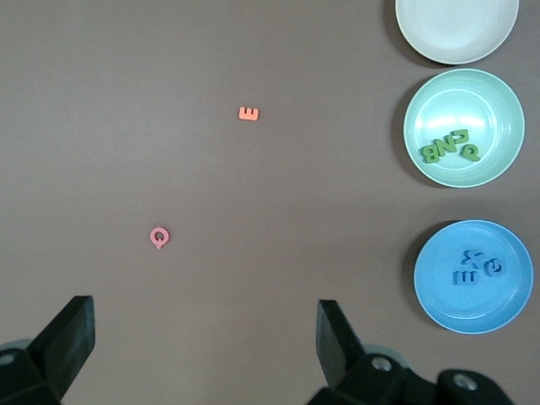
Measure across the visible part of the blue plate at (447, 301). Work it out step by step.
Actual size ≈ 19.8 cm
Edge pixels: (473, 220), (473, 334)
Apparent size = 334 - 220 = 114 px
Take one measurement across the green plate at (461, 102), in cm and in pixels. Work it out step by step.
Actual size ≈ 19.9 cm
Edge pixels: (464, 68), (464, 188)
Apparent size = 188 - 68 = 120 px
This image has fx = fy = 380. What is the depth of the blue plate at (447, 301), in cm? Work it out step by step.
Depth = focal length * actual size / apparent size = 380 * 19.8 / 114 = 66.0 cm
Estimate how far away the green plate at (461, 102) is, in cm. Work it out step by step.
Depth = focal length * actual size / apparent size = 380 * 19.9 / 120 = 63.0 cm
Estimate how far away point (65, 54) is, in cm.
67.4
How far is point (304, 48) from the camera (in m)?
0.657
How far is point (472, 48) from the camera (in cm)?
63.6
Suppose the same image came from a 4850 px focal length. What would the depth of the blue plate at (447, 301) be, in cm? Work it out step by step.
Depth = focal length * actual size / apparent size = 4850 * 19.8 / 114 = 842.4 cm
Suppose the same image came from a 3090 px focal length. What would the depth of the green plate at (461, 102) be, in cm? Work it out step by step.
Depth = focal length * actual size / apparent size = 3090 * 19.9 / 120 = 512.4 cm
